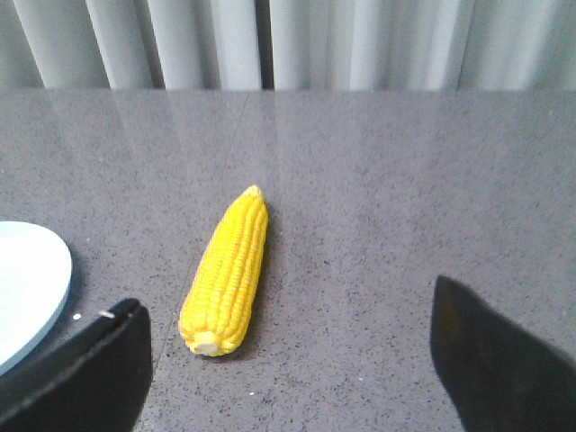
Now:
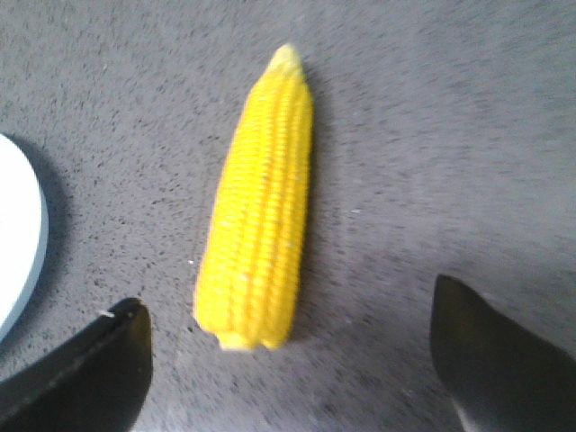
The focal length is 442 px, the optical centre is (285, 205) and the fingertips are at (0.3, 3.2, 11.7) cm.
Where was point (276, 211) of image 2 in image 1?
[242, 262]
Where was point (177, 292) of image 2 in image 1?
[161, 331]
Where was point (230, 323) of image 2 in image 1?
[206, 321]
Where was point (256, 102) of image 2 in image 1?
[232, 209]
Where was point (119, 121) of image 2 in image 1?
[132, 229]
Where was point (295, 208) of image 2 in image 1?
[254, 265]
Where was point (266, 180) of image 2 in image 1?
[237, 245]
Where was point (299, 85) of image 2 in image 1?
[260, 204]
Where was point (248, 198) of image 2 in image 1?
[224, 254]
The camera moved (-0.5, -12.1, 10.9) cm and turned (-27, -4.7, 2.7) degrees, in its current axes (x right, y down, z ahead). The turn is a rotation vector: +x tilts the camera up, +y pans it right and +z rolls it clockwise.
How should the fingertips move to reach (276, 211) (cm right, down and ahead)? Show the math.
In image 1: (242, 262)
Lens distortion: small
With the camera's turn undone = (242, 262) rotated by (27, 4.7, -2.7) degrees = (275, 49)
Shift in y = 49 − 211 = -162 px
Pixels from centre = 49 − 205 = -156 px
Depth = (focal length × move down − pixels from centre × move ahead) / shift = (442 × (-12.1) − (-156) × 10.9) / (-162) = (-5348.2 − (-1700.4)) / (-162) = -3647.8 / (-162) = 22.5 cm
Right of the camera = (x − centre x) × depth / focal length = (276 − 285) × 22.5 / 442 = -0.5 cm
Down from the camera = (y − centre y) × depth / focal length = (211 − 205) × 22.5 / 442 = 0.3 cm
Offset = (right, down, depth) − fingertips = (-0.5, 0.3, 22.5) − (0.3, 3.2, 11.7) = (-0.8, -2.9, 10.8) cm
Would closing now pinch that exact spot? no
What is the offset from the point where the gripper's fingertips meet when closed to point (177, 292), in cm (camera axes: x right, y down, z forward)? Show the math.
In image 1: (161, 331)
Lens distortion: small
With the camera's turn undone = (161, 331) rotated by (27, 4.7, -2.7) degrees = (203, 123)
Shift in y = 123 − 292 = -169 px
Pixels from centre = 123 − 205 = -82 px
Depth = (focal length × move down − pixels from centre × move ahead) / shift = (442 × (-12.1) − (-82) × 10.9) / (-169) = (-5348.2 − (-893.8)) / (-169) = -4454.4 / (-169) = 26.4 cm
Right of the camera = (x − centre x) × depth / focal length = (177 − 285) × 26.4 / 442 = -6.5 cm
Down from the camera = (y − centre y) × depth / focal length = (292 − 205) × 26.4 / 442 = 5.2 cm
Offset = (right, down, depth) − fingertips = (-6.5, 5.2, 26.4) − (0.3, 3.2, 11.7) = (-6.8, 2.0, 14.7) cm
Would closing now pinch that exact spot? no
